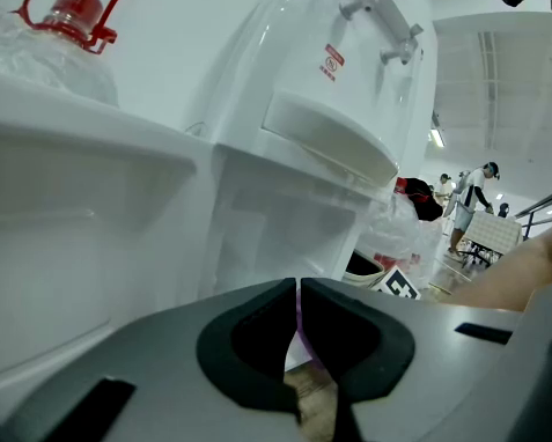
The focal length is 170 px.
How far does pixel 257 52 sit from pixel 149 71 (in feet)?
0.986

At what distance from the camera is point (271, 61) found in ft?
0.353

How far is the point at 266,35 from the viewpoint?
0.095 meters

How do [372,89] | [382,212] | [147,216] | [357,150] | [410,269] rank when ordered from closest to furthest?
[147,216] → [357,150] → [372,89] → [382,212] → [410,269]

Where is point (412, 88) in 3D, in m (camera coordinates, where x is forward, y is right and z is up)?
(0.207, 0.250, 0.239)

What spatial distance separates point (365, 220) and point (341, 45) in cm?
29.9

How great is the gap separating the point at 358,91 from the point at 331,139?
0.438 feet

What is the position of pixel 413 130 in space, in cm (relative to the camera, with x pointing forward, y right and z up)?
(72.5, 77.8, 49.8)

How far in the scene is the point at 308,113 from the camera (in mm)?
121

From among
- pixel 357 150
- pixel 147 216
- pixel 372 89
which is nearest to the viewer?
pixel 147 216

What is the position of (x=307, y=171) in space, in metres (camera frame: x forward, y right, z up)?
(0.157, 0.029, 0.046)

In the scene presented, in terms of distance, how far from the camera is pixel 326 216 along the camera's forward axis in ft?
0.998

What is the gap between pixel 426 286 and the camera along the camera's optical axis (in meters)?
0.868

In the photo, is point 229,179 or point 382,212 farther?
point 382,212

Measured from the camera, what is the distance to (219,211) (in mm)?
177

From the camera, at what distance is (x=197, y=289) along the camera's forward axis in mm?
175

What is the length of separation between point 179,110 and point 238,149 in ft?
0.933

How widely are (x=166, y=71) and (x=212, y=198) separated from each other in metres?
0.324

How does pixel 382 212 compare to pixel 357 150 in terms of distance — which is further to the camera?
pixel 382 212

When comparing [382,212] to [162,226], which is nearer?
[162,226]

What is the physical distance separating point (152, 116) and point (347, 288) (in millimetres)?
411

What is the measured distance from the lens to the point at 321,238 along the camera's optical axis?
12.73 inches

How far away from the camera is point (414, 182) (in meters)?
0.516
